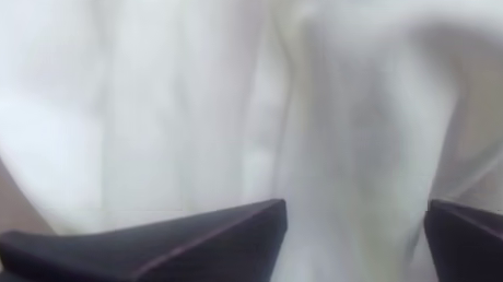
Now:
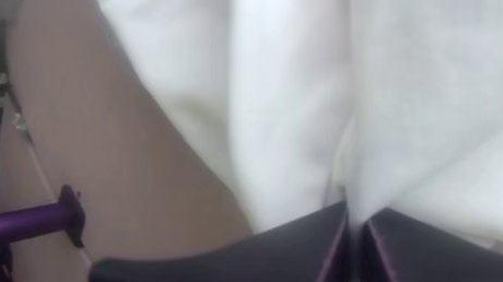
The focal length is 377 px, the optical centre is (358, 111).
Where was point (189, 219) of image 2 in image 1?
out of view
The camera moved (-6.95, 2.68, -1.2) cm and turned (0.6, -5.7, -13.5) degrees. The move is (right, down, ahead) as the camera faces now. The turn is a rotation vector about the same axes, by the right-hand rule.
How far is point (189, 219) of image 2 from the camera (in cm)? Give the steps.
Match in image 1: out of view, so can't triangulate
Depth ≈ 22.9 cm
